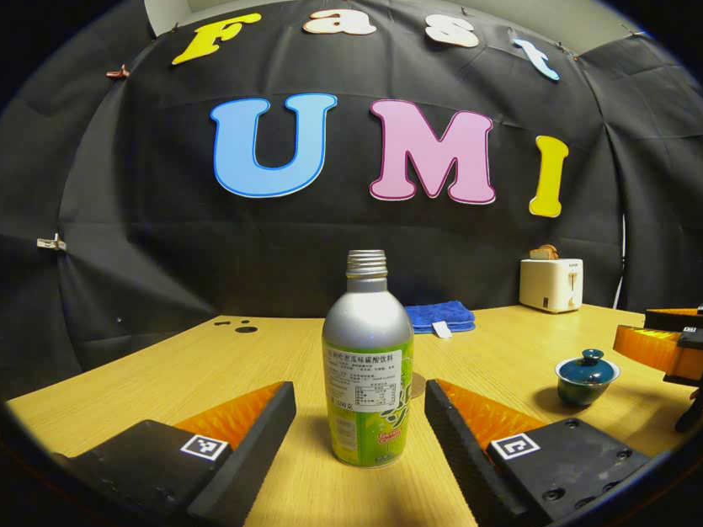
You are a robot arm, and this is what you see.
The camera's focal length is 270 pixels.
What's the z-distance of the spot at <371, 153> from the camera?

Approximately 0.548 m.

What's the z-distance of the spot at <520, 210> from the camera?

Approximately 0.612 m.

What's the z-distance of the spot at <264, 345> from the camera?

Approximately 0.455 m.

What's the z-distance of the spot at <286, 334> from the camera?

Approximately 0.518 m.

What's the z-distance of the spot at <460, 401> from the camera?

Approximately 0.112 m.

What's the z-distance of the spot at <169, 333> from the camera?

Approximately 0.550 m.

